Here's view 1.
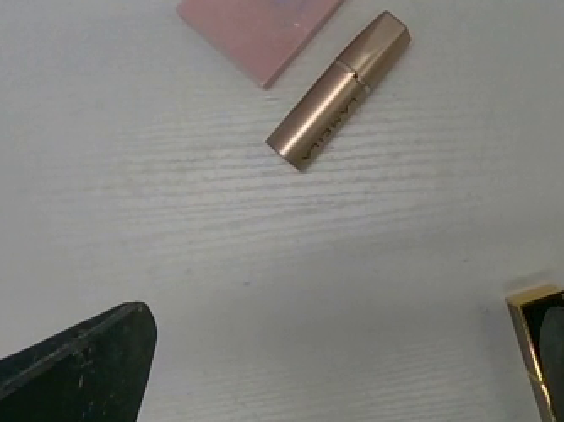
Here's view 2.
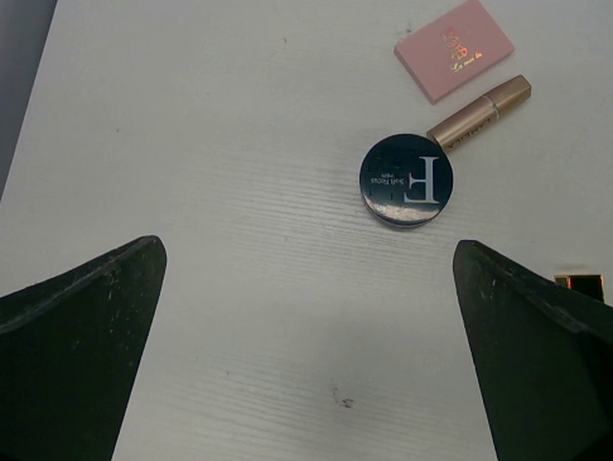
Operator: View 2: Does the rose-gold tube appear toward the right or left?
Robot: right
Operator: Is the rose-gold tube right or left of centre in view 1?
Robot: right
